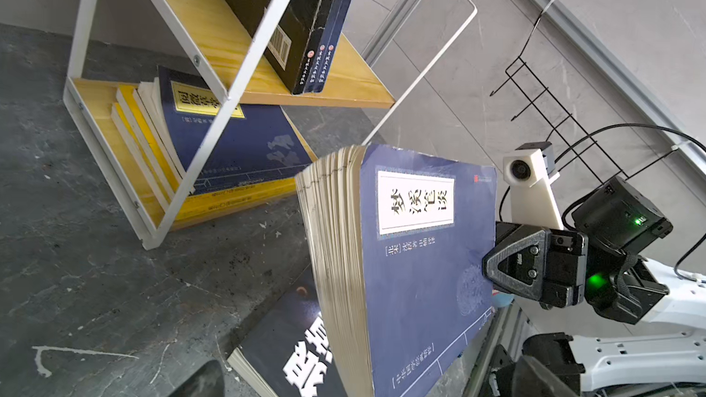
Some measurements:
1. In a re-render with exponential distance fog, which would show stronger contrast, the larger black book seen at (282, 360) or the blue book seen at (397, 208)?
The blue book.
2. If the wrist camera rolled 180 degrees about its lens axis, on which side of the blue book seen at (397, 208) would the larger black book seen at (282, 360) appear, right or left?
Right.
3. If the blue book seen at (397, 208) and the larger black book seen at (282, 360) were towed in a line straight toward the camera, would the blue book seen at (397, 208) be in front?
Yes.
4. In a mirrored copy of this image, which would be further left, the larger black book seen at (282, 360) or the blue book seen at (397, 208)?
The blue book.
